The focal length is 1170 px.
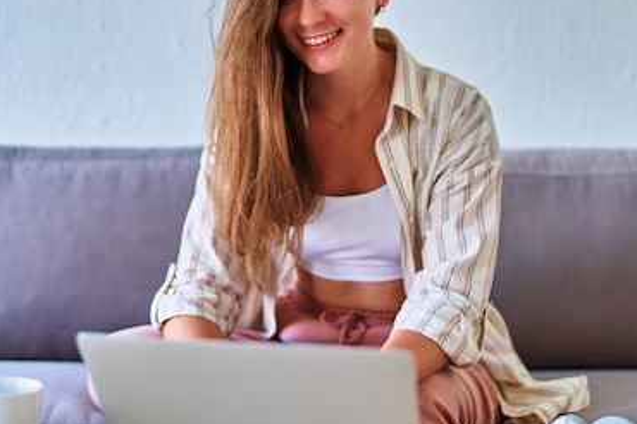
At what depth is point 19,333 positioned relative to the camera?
2206 millimetres

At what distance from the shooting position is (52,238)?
2234 mm

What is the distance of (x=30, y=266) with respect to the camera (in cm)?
222

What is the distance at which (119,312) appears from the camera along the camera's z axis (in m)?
2.22

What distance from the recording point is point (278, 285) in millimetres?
1902

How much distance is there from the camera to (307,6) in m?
1.67

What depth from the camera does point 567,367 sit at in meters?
2.26

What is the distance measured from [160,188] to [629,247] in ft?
3.01

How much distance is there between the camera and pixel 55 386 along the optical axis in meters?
1.90

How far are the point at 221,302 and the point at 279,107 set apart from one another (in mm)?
317

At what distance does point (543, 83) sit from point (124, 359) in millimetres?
1735

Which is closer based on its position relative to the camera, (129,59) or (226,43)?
(226,43)

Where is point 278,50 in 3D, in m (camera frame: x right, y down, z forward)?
(-0.06, -0.24, 1.72)

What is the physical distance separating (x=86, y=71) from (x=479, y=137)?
106cm

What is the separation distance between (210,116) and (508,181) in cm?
77

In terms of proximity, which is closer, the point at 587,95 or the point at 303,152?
the point at 303,152

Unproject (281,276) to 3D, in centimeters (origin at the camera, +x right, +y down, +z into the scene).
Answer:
(-6, 11, 194)

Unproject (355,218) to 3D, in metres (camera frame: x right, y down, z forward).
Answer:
(0.06, 0.01, 1.81)

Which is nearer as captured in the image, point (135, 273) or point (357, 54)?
point (357, 54)

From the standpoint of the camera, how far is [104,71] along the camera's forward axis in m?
2.52

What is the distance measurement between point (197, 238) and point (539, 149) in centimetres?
87
